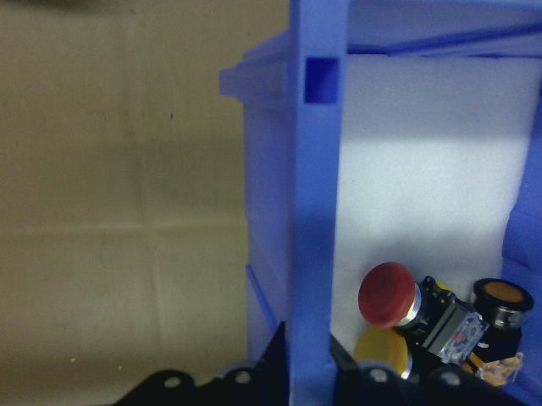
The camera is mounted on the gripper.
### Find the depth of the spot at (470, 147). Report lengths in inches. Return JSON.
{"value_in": 9.8}

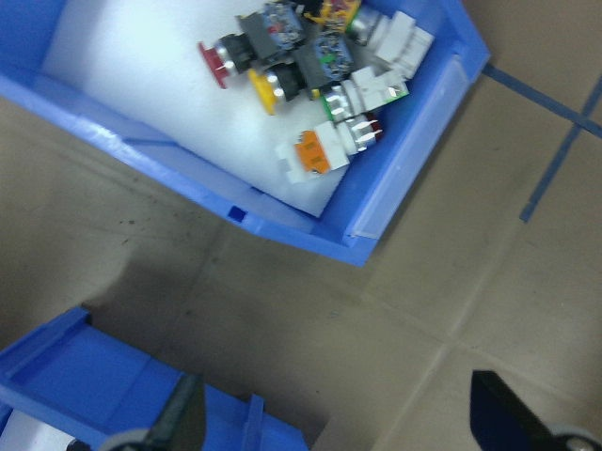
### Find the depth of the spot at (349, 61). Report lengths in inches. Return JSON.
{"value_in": 13.1}

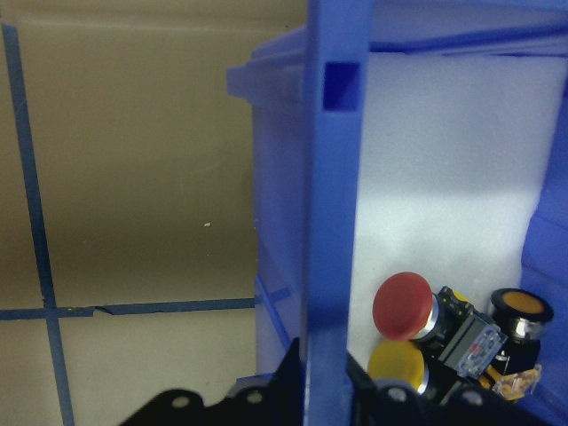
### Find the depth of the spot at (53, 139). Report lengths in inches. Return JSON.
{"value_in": 12.6}

